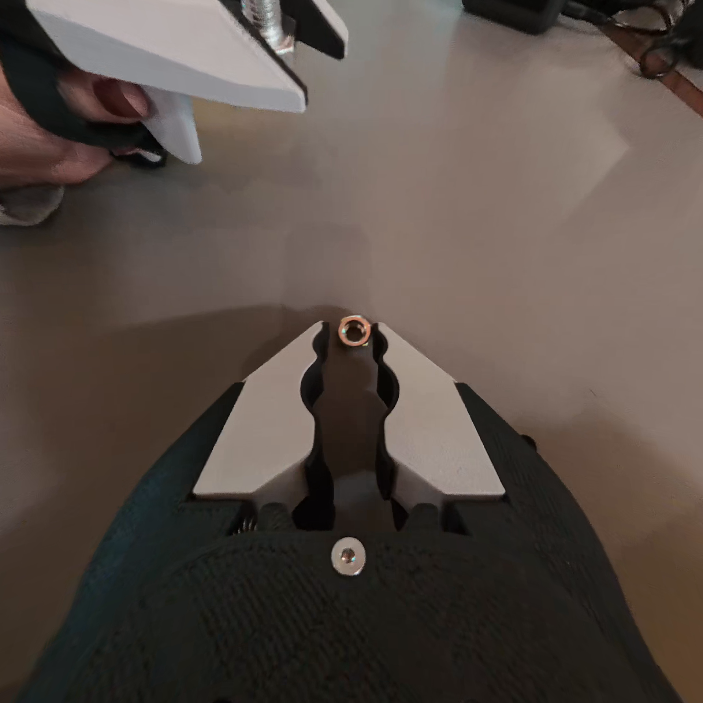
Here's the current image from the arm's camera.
Operator: closest to cam between the surface at 487,442 and the surface at 550,230?
Robot: The surface at 487,442
Operator: Of the two, the surface at 384,471 and the surface at 97,196, which is closest to the camera?
Robot: The surface at 384,471
Operator: Can you tell me which is farther away, the surface at 223,290 or the surface at 255,30?
Robot: The surface at 223,290
Operator: Could you estimate how far the surface at 301,321 is from the camera? Report lengths in inches.
Robot: 6.2 inches
